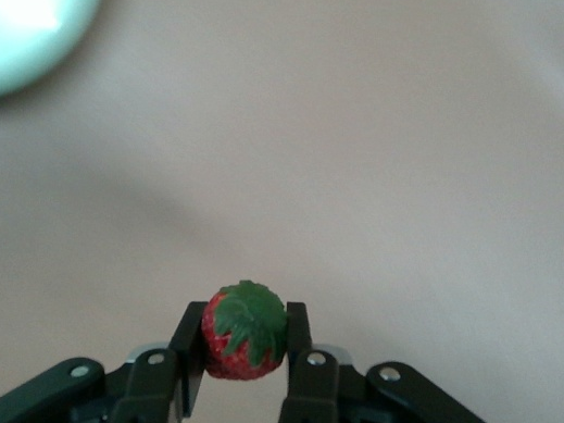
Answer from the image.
* **true width of the strawberry (cm):** 2.7
* **the strawberry distance from lens (cm):** 12.6
